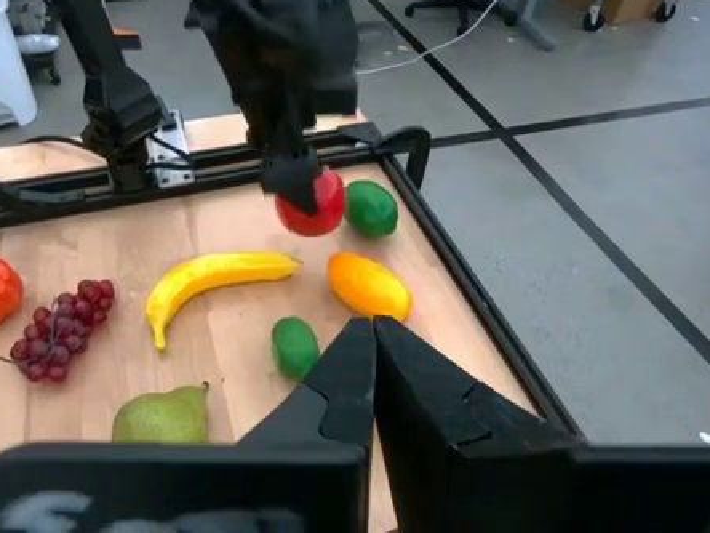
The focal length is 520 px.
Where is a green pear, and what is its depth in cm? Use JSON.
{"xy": [162, 418], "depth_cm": 43.6}
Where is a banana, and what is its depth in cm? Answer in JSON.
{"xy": [218, 269], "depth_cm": 60.4}
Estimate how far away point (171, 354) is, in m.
0.557
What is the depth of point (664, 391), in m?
1.500
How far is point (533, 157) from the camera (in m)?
2.248
